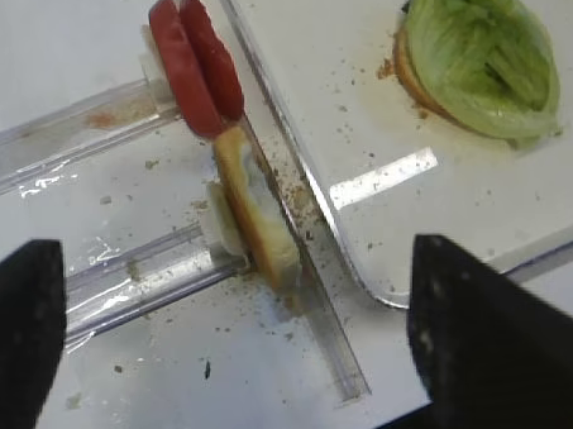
How far from the tips of my gripper is the tomato slice at (215, 61)? [centimetres] Round it.
=> 22
